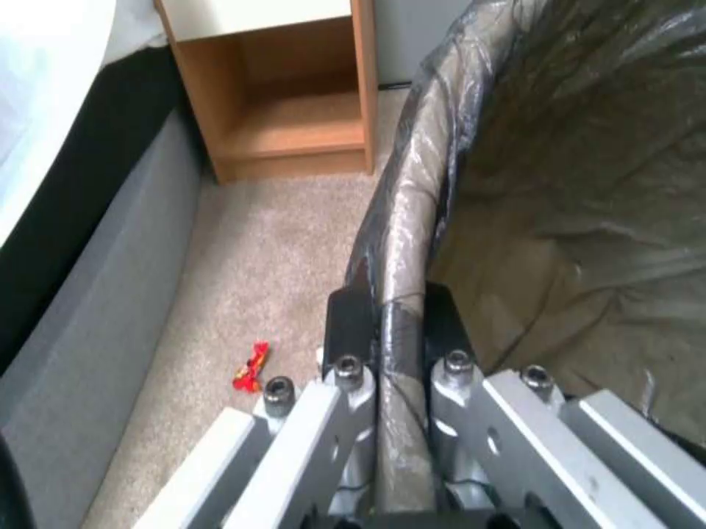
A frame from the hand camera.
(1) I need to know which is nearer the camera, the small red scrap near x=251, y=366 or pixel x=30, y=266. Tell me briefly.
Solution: Pixel x=30, y=266 is closer to the camera.
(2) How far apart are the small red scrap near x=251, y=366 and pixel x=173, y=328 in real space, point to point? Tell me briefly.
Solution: Close to 6.9 inches.
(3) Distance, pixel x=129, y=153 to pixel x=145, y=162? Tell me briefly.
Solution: It's about 1.2 inches.
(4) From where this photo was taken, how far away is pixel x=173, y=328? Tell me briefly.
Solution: Estimated at 25.4 inches.
